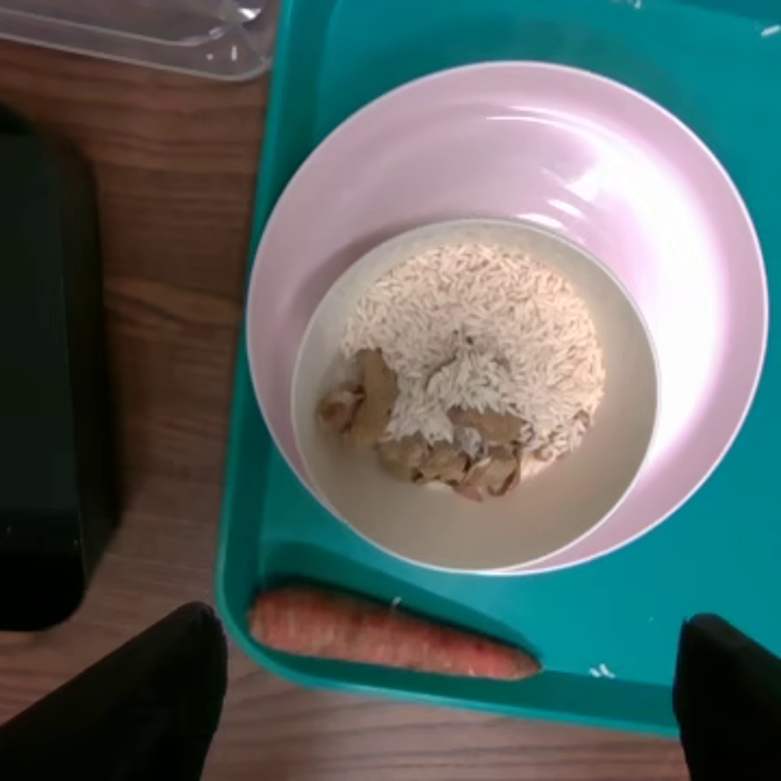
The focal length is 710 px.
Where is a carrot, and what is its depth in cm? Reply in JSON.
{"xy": [391, 632], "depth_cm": 28.8}
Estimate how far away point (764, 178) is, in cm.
26.1
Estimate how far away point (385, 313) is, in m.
0.249
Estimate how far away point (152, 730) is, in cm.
7.4
